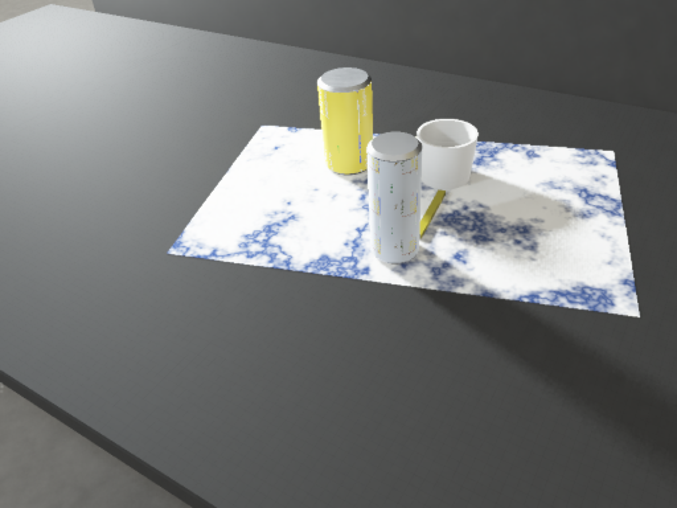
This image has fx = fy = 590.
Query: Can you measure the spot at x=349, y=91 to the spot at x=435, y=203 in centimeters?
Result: approximately 16.6cm
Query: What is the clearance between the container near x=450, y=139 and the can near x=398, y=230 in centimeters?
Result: approximately 10.0cm
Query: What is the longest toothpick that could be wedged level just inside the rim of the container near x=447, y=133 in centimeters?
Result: approximately 6.7cm
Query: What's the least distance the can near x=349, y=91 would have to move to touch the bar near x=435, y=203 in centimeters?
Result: approximately 10.4cm
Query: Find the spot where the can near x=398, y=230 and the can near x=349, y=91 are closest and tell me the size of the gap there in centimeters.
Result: approximately 13.4cm
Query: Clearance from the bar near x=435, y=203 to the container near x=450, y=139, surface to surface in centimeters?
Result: approximately 0.9cm
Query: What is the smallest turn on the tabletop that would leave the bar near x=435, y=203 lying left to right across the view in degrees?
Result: approximately 65°
